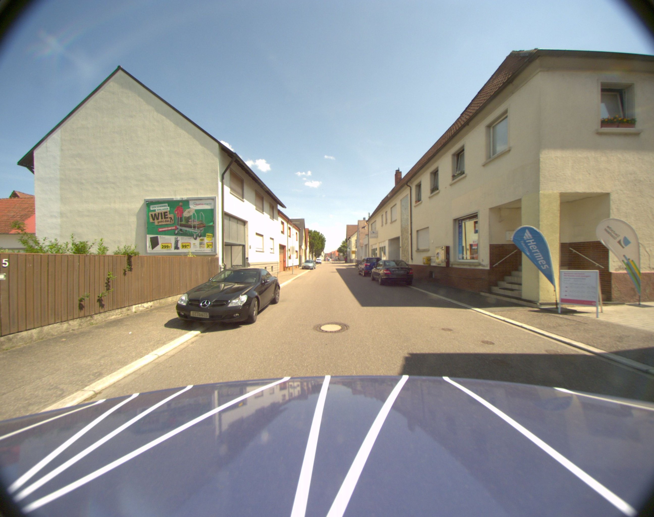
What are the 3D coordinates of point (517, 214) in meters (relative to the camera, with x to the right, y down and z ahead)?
(6.98, -1.69, 8.46)

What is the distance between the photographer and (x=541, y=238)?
19.9 ft

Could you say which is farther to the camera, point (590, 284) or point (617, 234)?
point (617, 234)

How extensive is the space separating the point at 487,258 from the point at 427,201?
626 centimetres

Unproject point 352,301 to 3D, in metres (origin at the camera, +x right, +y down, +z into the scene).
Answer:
(0.91, 1.52, 8.73)

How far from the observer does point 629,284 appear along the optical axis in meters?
6.48

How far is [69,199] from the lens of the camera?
11.9 metres

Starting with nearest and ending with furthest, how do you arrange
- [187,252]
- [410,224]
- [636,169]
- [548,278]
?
[548,278] < [636,169] < [187,252] < [410,224]

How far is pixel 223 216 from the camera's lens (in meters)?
12.3

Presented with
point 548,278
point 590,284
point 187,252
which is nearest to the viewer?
point 590,284

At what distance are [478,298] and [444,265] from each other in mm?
2720

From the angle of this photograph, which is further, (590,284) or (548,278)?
(548,278)

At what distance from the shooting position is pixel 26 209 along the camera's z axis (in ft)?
67.2

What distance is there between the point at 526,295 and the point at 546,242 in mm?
1627

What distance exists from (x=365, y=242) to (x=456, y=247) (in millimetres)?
26825

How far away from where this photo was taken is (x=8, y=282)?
3881mm

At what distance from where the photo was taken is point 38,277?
4271mm

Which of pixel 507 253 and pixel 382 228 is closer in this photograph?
pixel 507 253

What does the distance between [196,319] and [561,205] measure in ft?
31.9

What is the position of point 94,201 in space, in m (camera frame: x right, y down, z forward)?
(-11.97, -3.04, 11.78)

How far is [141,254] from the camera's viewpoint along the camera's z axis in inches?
456

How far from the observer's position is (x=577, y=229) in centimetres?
735

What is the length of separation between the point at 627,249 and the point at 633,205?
4.70ft
